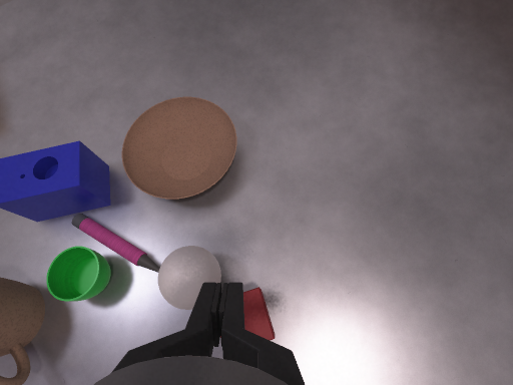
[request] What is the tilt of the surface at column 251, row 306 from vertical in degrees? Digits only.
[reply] 90
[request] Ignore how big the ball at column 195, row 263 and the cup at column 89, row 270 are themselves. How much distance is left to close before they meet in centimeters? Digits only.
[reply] 5.9
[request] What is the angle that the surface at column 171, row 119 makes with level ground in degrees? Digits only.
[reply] 38
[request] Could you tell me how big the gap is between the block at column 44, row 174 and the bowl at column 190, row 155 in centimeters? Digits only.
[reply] 3.2
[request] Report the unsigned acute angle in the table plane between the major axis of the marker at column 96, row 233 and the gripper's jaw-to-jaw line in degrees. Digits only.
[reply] 30
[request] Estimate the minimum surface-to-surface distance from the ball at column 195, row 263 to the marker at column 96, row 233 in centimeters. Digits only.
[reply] 1.0
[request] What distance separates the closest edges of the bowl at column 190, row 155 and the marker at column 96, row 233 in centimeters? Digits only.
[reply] 5.8
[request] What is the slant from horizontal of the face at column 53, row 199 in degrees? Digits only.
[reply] 90
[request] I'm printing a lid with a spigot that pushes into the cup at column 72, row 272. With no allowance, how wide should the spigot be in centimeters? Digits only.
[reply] 4.9
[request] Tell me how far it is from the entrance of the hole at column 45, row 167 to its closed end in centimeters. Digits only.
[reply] 1.7
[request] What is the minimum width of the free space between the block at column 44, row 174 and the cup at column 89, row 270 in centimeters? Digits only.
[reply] 5.4
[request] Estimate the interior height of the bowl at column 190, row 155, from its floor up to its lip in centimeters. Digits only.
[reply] 3.1
